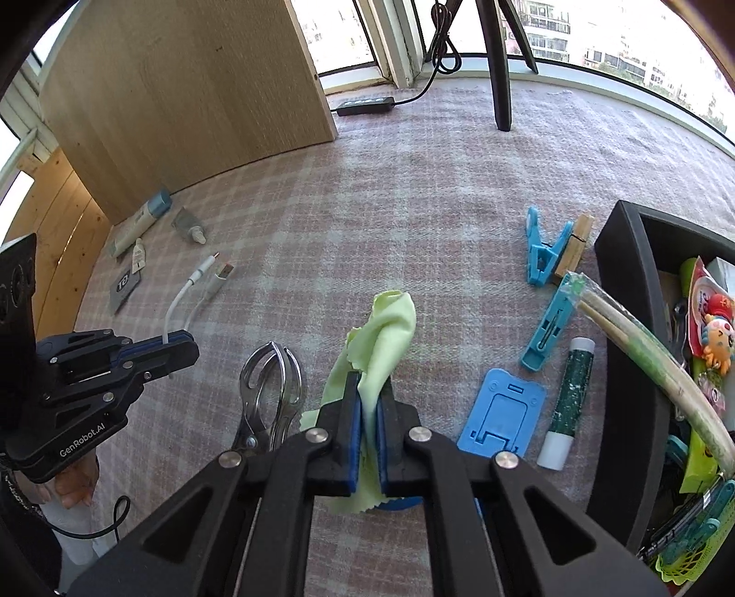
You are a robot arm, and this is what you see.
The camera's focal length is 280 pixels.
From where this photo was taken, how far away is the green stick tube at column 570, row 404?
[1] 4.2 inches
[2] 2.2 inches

1

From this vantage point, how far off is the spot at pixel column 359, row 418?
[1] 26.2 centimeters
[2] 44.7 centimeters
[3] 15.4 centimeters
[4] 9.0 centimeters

4

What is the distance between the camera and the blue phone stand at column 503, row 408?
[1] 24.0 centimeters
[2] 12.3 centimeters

2

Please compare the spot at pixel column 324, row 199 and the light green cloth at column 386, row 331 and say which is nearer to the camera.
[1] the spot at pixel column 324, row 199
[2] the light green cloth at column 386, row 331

2

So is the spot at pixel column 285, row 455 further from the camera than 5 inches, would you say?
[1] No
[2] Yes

1

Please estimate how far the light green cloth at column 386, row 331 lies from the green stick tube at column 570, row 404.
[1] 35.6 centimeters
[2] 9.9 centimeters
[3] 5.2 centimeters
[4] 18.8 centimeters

2

